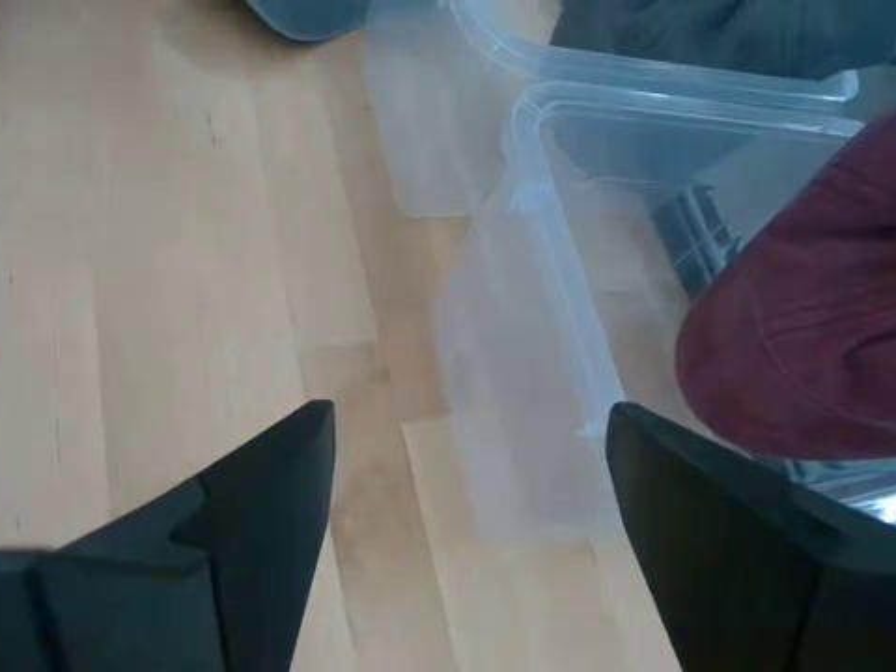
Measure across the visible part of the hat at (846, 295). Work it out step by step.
Physical size ≈ 15.7 cm
Endpoints: (846, 146), (846, 458)
Size in pixels = 458 − 146 = 312 px
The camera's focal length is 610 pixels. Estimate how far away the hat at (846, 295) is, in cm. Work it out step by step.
Distance from the camera = focal length × physical size ÷ size in pixels = 610 × 15.7 ÷ 312 = 30.7 cm
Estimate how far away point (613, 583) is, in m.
0.321
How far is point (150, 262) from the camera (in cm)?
30.6
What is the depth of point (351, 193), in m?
0.368
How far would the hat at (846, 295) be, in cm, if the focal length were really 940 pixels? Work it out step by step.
Distance from the camera = focal length × physical size ÷ size in pixels = 940 × 15.7 ÷ 312 = 47.3 cm
